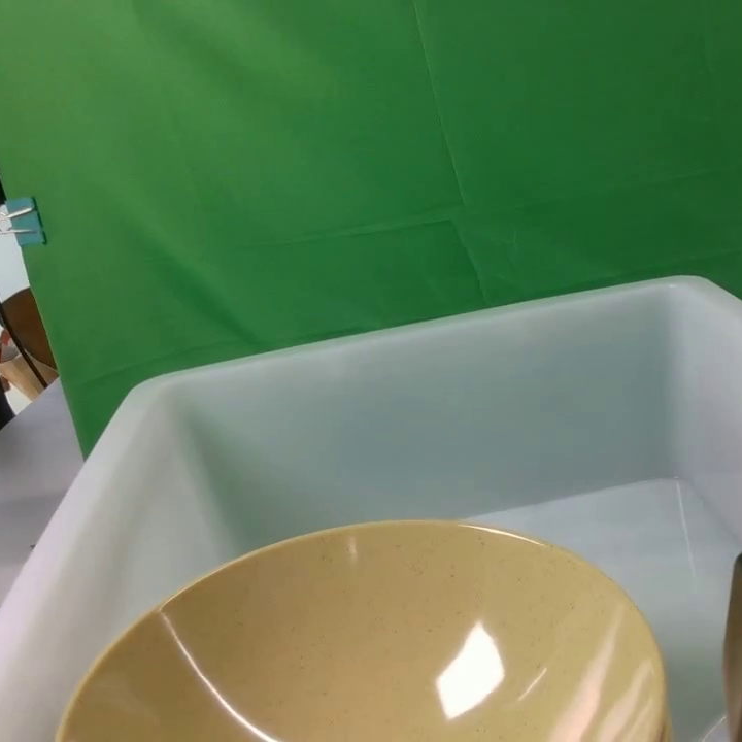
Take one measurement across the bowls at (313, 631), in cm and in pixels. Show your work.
True size ≈ 21.6 cm
Endpoints: (127, 631), (650, 631)
Apparent size = 650 − 127 = 523 px
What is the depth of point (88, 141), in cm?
63.9
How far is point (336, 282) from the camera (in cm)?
68.0
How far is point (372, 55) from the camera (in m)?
0.623
